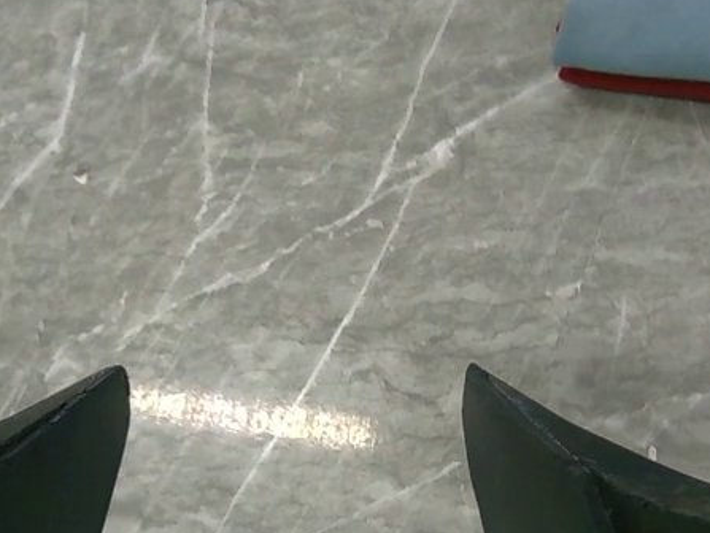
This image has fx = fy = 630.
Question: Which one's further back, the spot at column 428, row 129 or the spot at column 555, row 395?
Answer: The spot at column 428, row 129, by depth.

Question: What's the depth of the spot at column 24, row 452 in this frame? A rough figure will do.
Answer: That's 9 centimeters.

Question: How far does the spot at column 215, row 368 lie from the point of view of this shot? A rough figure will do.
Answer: Approximately 33 centimeters.

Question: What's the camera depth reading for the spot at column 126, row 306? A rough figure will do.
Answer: I'd say 36 centimeters.

